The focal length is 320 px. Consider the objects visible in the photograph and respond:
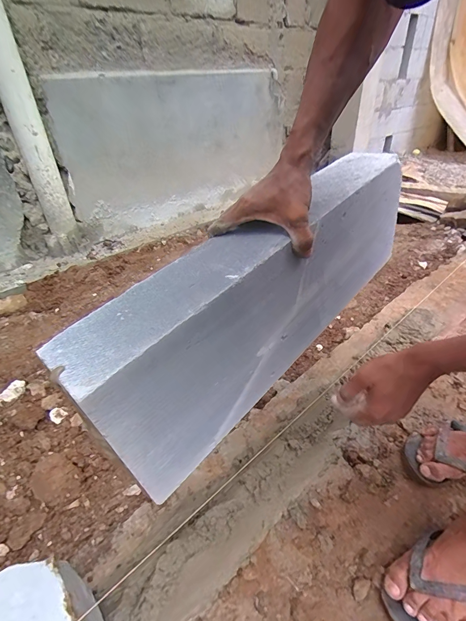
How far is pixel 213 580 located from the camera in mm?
492

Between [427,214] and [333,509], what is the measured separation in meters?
1.771

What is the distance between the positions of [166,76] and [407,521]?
1.720 meters

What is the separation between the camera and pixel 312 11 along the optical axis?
5.479 feet

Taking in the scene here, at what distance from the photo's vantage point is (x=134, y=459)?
1.017 feet

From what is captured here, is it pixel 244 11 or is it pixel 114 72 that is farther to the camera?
pixel 244 11

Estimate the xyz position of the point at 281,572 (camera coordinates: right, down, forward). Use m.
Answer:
(0.076, 0.417, 0.512)

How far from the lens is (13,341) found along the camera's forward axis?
1.008 meters

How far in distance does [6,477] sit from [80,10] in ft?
4.903

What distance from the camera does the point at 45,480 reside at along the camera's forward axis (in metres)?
0.667

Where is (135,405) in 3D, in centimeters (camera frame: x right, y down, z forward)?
(-8.7, 8.5, 28.7)

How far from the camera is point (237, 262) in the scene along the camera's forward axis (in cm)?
35.4

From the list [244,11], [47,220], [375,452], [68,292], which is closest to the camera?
[375,452]

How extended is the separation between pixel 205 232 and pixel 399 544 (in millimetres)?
1433

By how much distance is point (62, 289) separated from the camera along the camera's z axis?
3.984 feet

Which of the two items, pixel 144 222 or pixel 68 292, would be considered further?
pixel 144 222

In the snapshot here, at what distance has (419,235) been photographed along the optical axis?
5.060ft

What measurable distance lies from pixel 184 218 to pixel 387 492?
4.868ft

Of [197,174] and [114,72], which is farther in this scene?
[197,174]

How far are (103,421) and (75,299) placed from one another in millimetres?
1020

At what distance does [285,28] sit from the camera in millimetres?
1643

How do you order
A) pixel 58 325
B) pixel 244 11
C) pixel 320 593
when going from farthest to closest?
pixel 244 11
pixel 58 325
pixel 320 593

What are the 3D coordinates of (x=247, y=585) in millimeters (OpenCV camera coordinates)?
(23, 426, 501)
